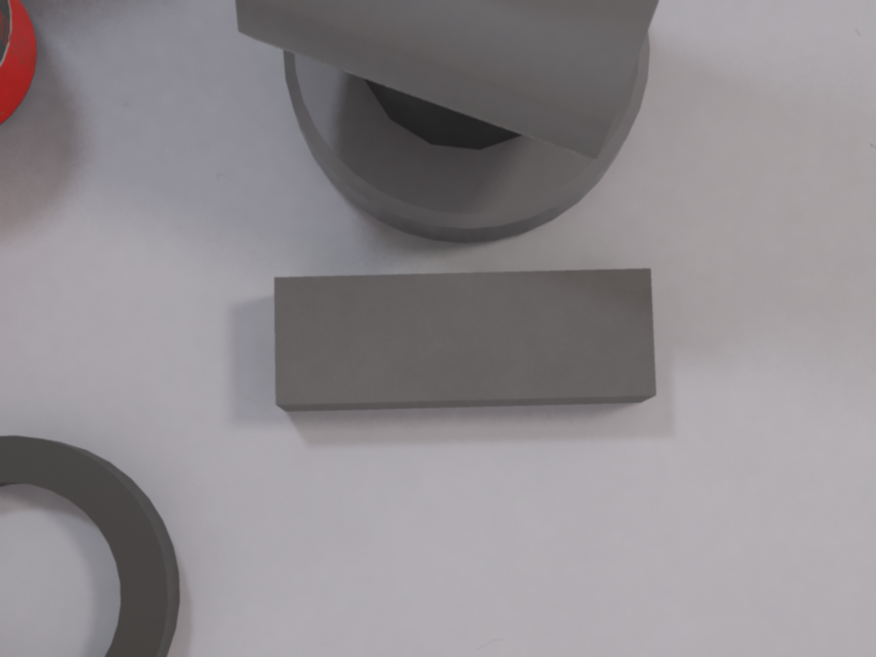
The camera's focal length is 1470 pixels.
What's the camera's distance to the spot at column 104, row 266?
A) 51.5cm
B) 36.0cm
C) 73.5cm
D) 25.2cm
A
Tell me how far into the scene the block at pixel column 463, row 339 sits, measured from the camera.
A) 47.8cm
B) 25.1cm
A
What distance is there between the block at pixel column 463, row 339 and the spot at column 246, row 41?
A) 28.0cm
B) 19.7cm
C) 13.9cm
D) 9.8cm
C
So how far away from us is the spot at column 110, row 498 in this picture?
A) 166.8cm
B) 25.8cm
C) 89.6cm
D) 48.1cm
D
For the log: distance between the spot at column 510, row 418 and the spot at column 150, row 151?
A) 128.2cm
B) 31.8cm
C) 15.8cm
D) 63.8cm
C
